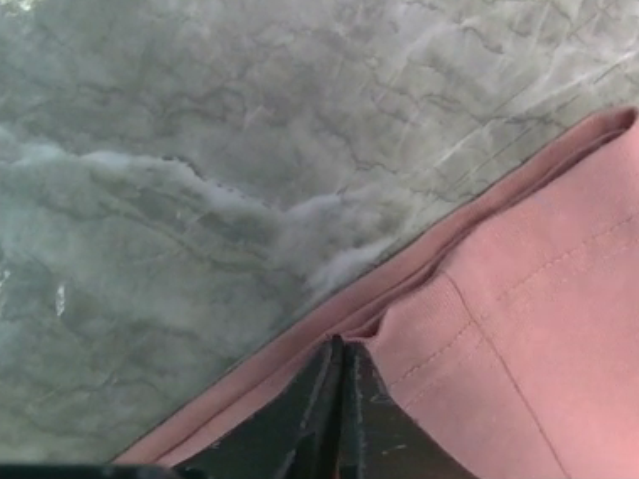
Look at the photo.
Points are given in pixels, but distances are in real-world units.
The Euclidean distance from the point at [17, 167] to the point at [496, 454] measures five inches.
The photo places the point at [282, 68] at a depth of five inches.
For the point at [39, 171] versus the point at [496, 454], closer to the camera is the point at [39, 171].
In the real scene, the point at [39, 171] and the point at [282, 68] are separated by two inches, point to point.
